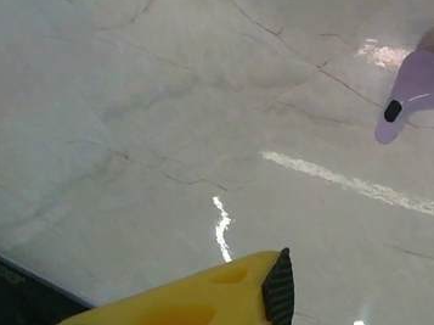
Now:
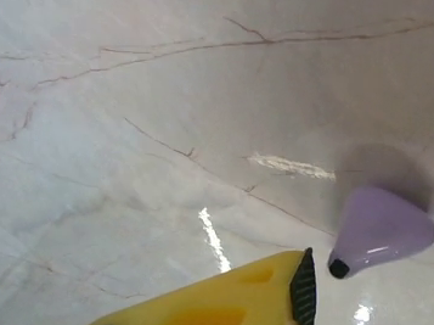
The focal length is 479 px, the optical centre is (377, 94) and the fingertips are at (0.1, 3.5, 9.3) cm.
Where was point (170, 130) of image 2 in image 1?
[267, 11]
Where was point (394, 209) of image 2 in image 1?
out of view
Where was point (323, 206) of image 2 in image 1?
[380, 79]
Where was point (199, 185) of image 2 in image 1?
[280, 63]
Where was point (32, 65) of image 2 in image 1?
out of view
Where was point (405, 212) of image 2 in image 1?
out of view
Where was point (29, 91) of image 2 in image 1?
out of view
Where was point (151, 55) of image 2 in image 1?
out of view
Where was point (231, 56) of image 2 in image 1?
out of view
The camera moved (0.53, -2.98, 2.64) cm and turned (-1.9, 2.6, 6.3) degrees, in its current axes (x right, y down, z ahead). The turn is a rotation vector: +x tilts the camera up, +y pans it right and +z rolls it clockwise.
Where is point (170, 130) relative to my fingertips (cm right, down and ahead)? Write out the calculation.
Same point in image 1: (267, 11)
Lens distortion: small
With the camera's turn undone = (267, 11) rotated by (1.9, -2.6, -6.3) degrees = (234, 8)
Disparity in y = 8 - 130 = -122 px
Pixels from centre = 8 - 94 = -86 px
Depth = (focal length · move down - pixels from centre · move ahead) / disparity = (479 · (-2.98) - (-86) · 2.64) / (-122) = (-1427.42 - (-227.04)) / (-122) = -1200.38 / (-122) = 9.8 cm
Right of the camera = (x - centre x) · depth / focal length = (170 - 377) · 9.8 / 479 = -4.2 cm
Down from the camera = (y - centre y) · depth / focal length = (130 - 94) · 9.8 / 479 = 0.7 cm
From the fingertips = (right, down, depth) - fingertips = (-4.2, 0.7, 9.8) - (0.1, 3.5, 9.3) = (-4.3, -2.8, 0.5) cm
Between the fingers? no
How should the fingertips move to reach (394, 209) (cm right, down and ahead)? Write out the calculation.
Same point in image 1: out of view, so can't triangulate
Depth by eye ≈ 8.2 cm
Right of the camera = (x - centre x) · depth / focal length = (394 - 377) · 8.2 / 479 = 0.3 cm
Down from the camera = (y - centre y) · depth / focal length = (209 - 94) · 8.2 / 479 = 2.0 cm
From the fingertips = (right, down, depth) - fingertips = (0.3, 2.0, 8.2) - (0.1, 3.5, 9.3) = (0.2, -1.5, -1.1) cm
Between the fingers? no
